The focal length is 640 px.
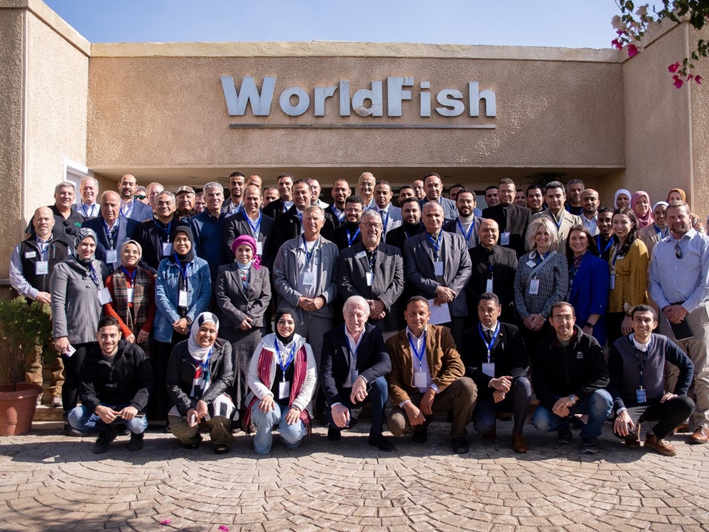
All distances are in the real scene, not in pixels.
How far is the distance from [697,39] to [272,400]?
7.51 metres

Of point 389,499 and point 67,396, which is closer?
point 389,499

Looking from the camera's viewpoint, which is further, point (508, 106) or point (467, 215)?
point (508, 106)

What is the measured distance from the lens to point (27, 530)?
4022 mm

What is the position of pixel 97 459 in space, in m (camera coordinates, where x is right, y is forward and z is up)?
(-2.17, 5.51, -1.64)

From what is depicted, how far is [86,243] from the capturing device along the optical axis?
6.48 m

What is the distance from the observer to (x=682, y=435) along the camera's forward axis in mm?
5924

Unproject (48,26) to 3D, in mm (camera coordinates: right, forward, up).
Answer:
(-4286, 9093, 3359)

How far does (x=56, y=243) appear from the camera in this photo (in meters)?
7.07

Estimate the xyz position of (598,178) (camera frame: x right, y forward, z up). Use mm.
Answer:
(4292, 11002, 1546)

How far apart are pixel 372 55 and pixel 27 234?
566 cm

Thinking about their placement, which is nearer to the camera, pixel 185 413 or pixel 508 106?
pixel 185 413

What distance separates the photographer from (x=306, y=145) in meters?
10.2

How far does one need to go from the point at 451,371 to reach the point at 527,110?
5856 mm

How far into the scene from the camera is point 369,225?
634cm

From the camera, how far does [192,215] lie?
767 centimetres

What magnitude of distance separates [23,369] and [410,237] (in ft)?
14.2

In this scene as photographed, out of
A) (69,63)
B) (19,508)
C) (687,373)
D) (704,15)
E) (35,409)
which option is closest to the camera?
(704,15)

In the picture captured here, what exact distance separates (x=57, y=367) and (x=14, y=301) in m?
0.85

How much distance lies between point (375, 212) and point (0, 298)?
517cm

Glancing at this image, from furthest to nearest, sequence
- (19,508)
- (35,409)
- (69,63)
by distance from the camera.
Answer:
(69,63) → (35,409) → (19,508)

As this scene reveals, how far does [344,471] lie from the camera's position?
16.5 ft

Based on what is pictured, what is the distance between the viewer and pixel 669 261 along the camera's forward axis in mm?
6133
